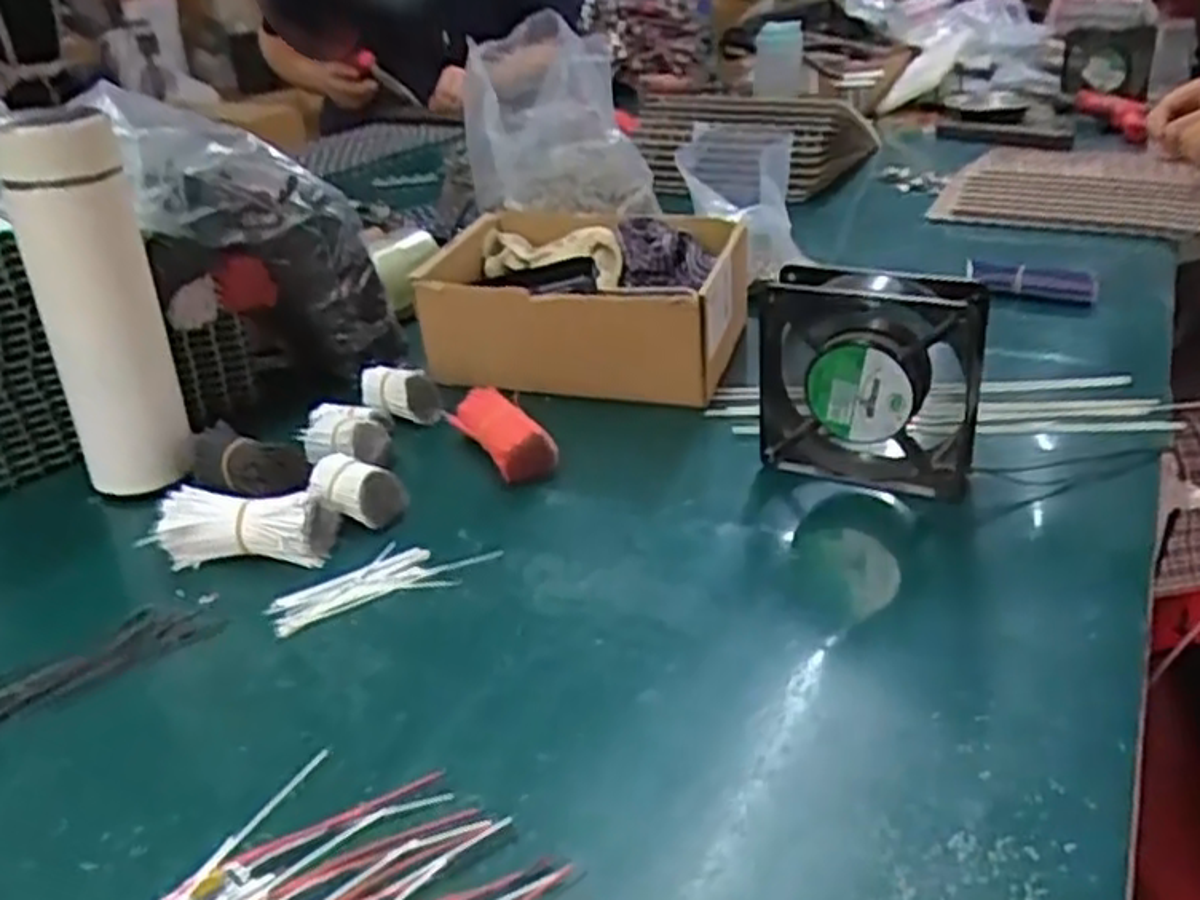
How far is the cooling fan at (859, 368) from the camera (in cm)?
58.5
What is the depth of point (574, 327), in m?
0.70
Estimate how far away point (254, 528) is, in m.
0.55
